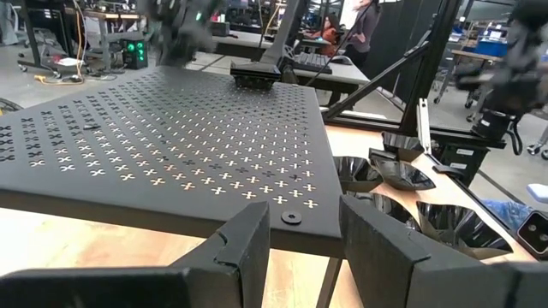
closer: point 379,51 or point 408,256: Point 408,256
viewer distance to point 200,259: 61 mm
point 347,182 vs point 457,41 farther: Point 457,41
relative depth point 527,166 wrt point 483,245: 2489 mm
